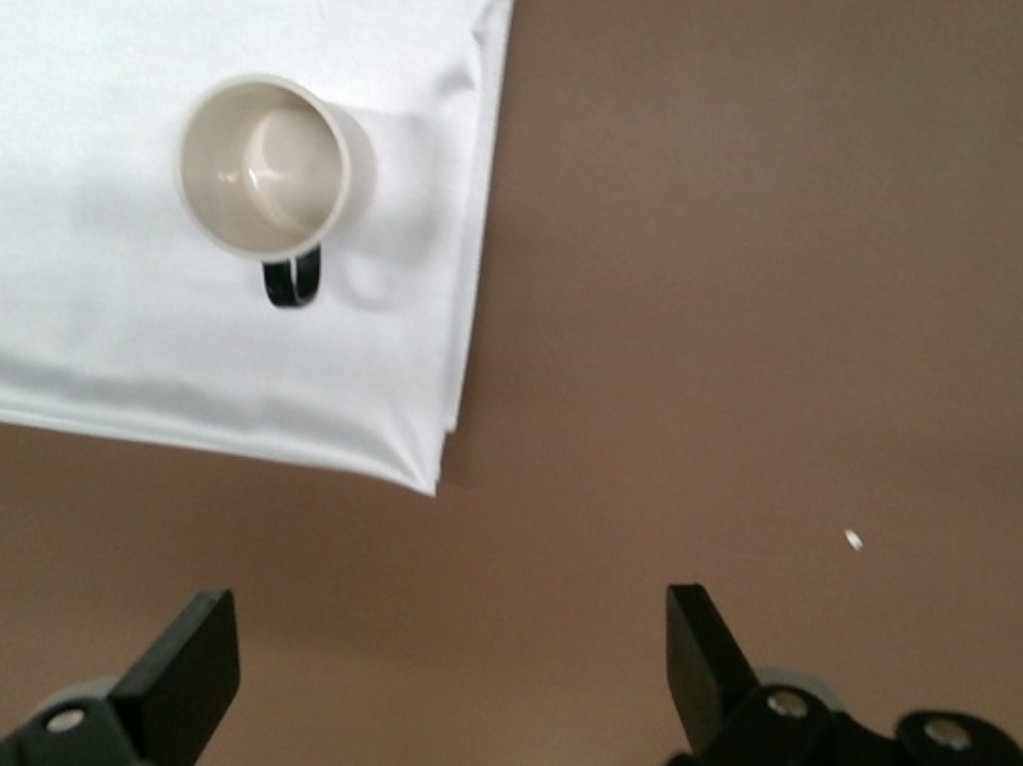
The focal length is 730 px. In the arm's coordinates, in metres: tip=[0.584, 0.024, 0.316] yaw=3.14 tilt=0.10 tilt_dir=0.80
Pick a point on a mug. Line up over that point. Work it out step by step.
Mug: pixel (265, 157)
Where the gripper would land: (516, 330)
Gap right in the picture ≈ -0.156 m
Gap up in the picture ≈ 0.113 m
Picture right, in the arm's axes = (cos(yaw), sin(yaw)) = (cos(3.14), sin(3.14)) = (-1.000, 0.002)
Picture up, in the arm's axes = (-sin(yaw), cos(yaw)) = (-0.002, -1.000)
Move = gap right × picture right + gap up × picture up = -0.156 × (-1.000, 0.002) + 0.113 × (-0.002, -1.000) = (0.156, -0.113) m
Target = tip + move = (0.584, 0.024) + (0.156, -0.113) = (0.740, -0.089) m
Length of the move = √(0.156² + (-0.113)²) = 0.193 m
Lined up to begin with (within 0.02 m)? 0.193 ≥ 0.02, so no
